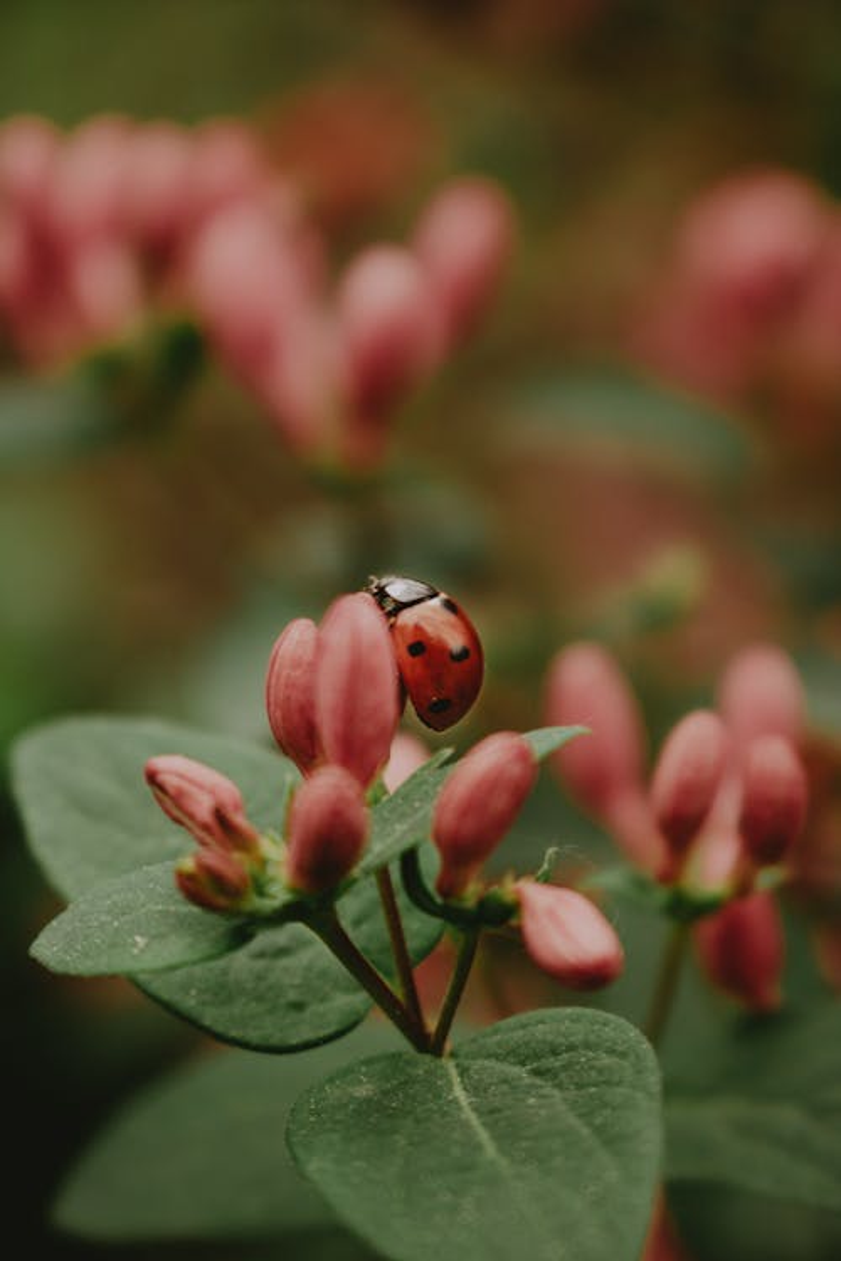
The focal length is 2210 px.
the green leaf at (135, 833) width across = 11 mm.
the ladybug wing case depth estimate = 93 mm.
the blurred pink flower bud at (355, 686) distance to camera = 86 mm.
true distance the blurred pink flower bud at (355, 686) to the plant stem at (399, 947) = 10 mm.
